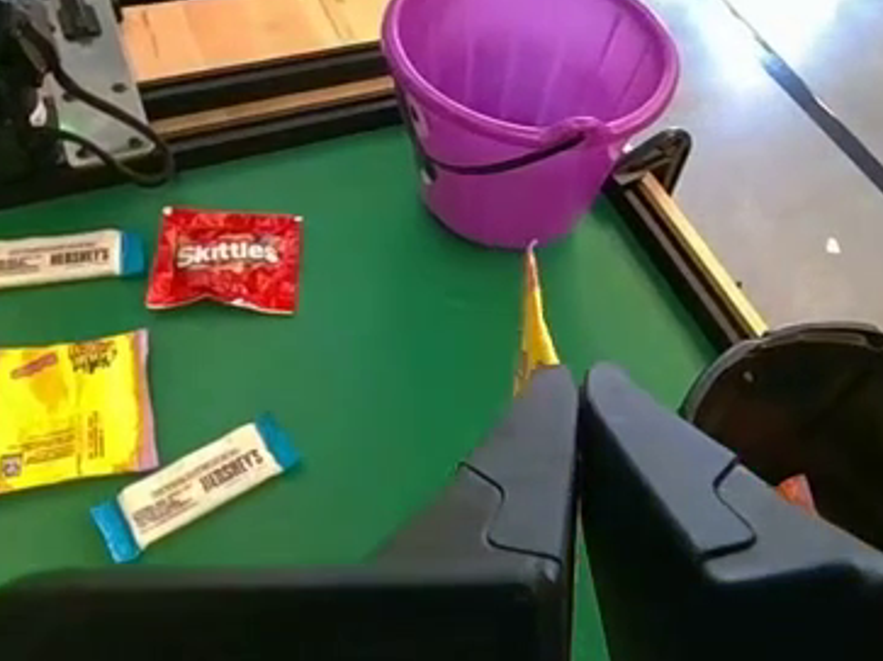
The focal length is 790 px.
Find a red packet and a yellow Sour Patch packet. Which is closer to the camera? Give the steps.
Red packet: pixel (227, 261), depth ≈ 46.7 cm
Yellow Sour Patch packet: pixel (64, 392), depth ≈ 39.9 cm
Depths: 39.9 < 46.7
Closer: yellow Sour Patch packet
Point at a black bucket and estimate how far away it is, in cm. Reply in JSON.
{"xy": [842, 407], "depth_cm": 38.1}
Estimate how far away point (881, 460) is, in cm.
39.1
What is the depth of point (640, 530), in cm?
7.2
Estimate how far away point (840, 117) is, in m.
2.127
